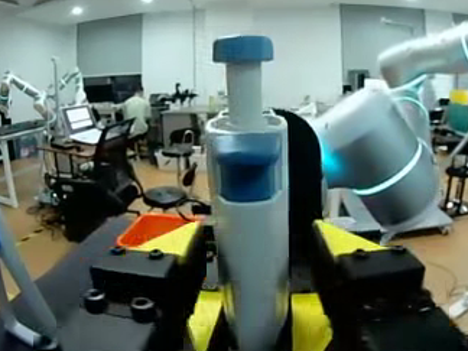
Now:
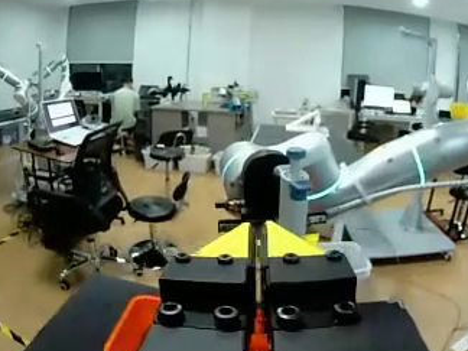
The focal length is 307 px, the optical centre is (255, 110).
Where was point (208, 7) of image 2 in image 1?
[210, 15]
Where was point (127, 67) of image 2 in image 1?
[137, 77]
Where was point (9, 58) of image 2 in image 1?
[23, 74]
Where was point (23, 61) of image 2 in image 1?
[37, 77]
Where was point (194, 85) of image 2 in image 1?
[201, 90]
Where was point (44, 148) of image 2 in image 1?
[65, 146]
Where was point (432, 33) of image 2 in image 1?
[427, 24]
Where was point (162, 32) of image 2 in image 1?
[168, 42]
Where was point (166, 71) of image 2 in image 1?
[174, 78]
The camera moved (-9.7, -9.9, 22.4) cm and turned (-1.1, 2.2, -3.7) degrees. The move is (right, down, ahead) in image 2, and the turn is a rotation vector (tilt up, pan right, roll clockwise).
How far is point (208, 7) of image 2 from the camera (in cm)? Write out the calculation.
Same point in image 1: (210, 15)
Lens distortion: small
Corrected for the turn = (210, 15) rotated by (1.1, -2.2, 3.7) degrees = (204, 5)
Shift in x = 204 - 208 = -4 px, too small to triangulate
Depth by eye ≈ 486.1 cm
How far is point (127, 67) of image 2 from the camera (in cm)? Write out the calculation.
Same point in image 1: (137, 77)
Lens distortion: too large to triangulate
Depth by eye ≈ 509.0 cm
